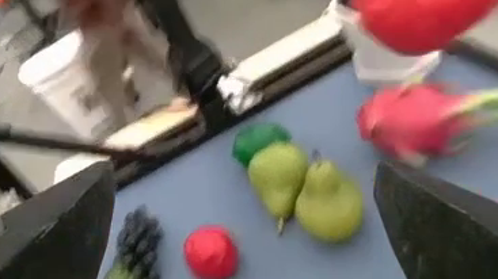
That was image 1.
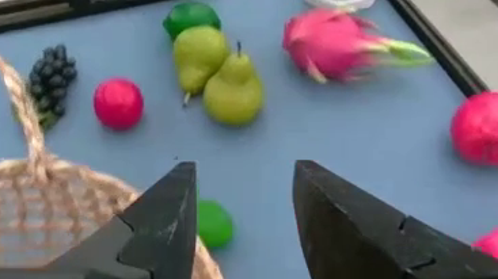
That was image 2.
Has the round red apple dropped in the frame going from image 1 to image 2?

no

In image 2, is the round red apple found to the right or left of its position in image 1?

left

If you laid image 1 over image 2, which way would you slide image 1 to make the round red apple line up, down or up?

up

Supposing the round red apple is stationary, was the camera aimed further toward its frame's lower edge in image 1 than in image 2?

no

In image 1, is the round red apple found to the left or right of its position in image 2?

right

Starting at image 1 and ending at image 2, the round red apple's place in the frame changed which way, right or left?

left

